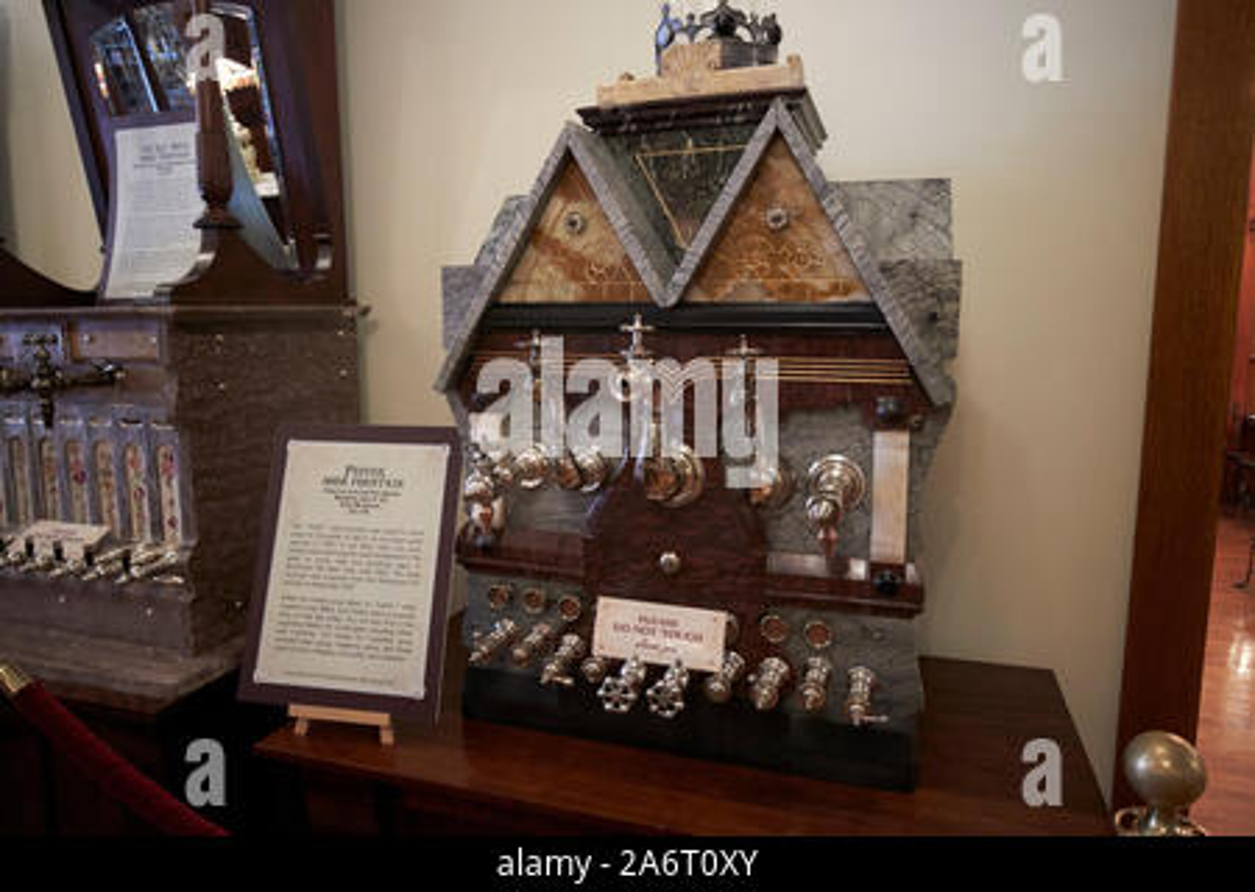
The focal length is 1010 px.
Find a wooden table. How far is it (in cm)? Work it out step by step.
Location: (693, 793)
Endpoints: (257, 751), (1086, 767)
Apparent size = sqrt((1086 - 257)**2 + (767 - 751)**2) = 829 px
Physical size ~ 91.2 cm
Depth = focal length * physical size / apparent size = 1010 * 91.2 / 829 = 111.1 cm
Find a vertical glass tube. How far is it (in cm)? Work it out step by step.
Location: (171, 494)
Endpoints: (165, 447), (174, 544)
Apparent size = sqrt((174 - 165)**2 + (544 - 447)**2) = 97 px
Physical size ~ 13.3 cm
Depth = focal length * physical size / apparent size = 1010 * 13.3 / 97 = 138.5 cm
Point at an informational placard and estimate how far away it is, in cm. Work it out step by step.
Location: (355, 572)
Endpoints: (333, 706), (380, 430)
Apparent size = sqrt((380 - 333)**2 + (706 - 430)**2) = 280 px
Physical size ~ 32.7 cm
Depth = focal length * physical size / apparent size = 1010 * 32.7 / 280 = 118.0 cm
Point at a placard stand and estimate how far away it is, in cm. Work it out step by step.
Location: (341, 720)
Endpoints: (288, 712), (394, 728)
Apparent size = sqrt((394 - 288)**2 + (728 - 712)**2) = 107 px
Physical size ~ 12.6 cm
Depth = focal length * physical size / apparent size = 1010 * 12.6 / 107 = 118.9 cm
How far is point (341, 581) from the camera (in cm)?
118.0
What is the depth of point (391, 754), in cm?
114.9
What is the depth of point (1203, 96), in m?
1.234
